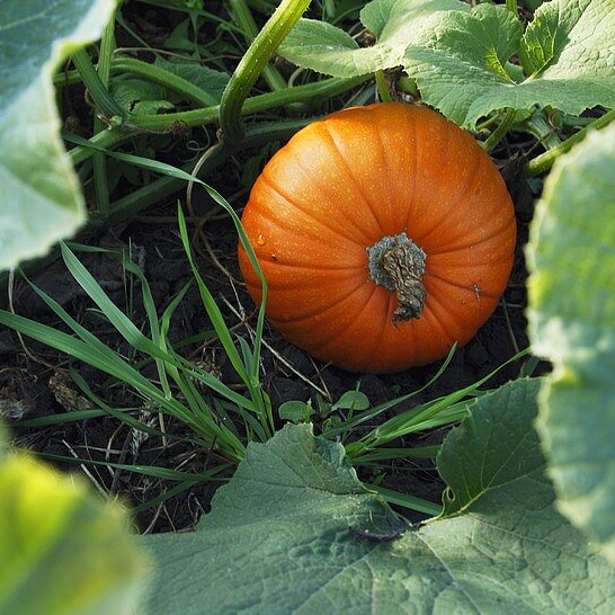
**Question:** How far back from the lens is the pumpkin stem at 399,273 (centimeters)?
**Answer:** Roughly 120.0 cm from the viewpoint.

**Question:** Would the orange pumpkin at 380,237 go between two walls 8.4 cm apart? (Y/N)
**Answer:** N.

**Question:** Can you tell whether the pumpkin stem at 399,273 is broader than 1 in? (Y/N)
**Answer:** Y.

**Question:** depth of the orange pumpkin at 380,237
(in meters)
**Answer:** That's 1.208 m.

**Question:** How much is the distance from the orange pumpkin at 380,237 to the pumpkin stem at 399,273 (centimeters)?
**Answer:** Somewhere around 3.0 cm.

